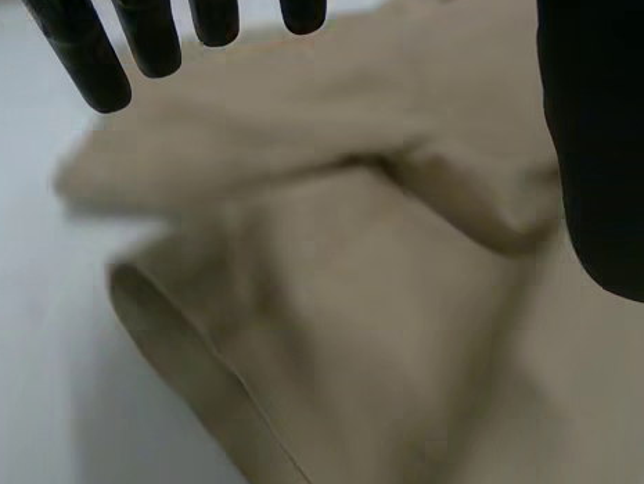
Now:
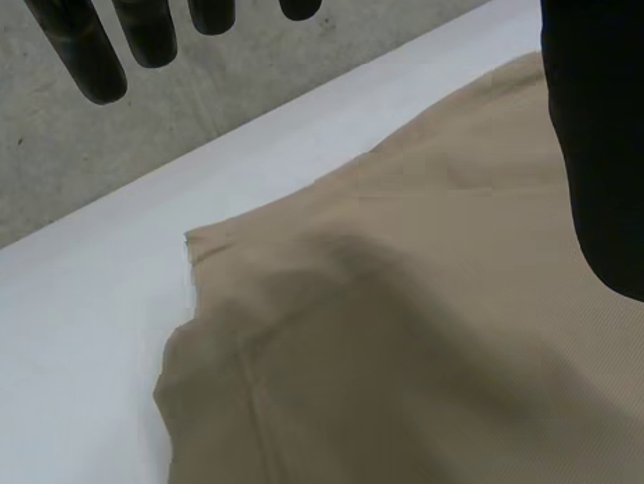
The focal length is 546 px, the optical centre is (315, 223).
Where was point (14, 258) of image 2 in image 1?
[13, 16]
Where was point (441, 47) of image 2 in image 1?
out of view
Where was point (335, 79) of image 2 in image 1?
out of view
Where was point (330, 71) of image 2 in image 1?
out of view
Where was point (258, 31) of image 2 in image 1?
out of view
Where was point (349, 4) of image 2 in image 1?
out of view
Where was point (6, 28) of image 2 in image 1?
out of view
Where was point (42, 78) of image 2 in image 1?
out of view
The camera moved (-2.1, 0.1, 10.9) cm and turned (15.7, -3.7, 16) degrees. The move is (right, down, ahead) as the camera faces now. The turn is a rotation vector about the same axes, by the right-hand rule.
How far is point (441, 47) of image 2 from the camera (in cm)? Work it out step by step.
Same point in image 1: out of view, so can't triangulate
Depth by eye ≈ 71.1 cm
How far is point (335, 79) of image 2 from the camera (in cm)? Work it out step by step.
Same point in image 1: out of view, so can't triangulate
Depth by eye ≈ 76.3 cm
